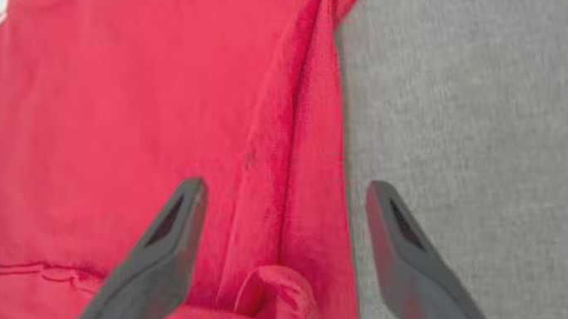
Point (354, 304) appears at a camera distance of 168 millimetres.
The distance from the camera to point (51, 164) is 251 millimetres.
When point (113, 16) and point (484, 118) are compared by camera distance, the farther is point (113, 16).
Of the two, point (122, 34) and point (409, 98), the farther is point (122, 34).
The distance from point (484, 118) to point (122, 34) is 202 millimetres.
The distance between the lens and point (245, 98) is 203 millimetres.
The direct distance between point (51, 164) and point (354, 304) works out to 198 millimetres.
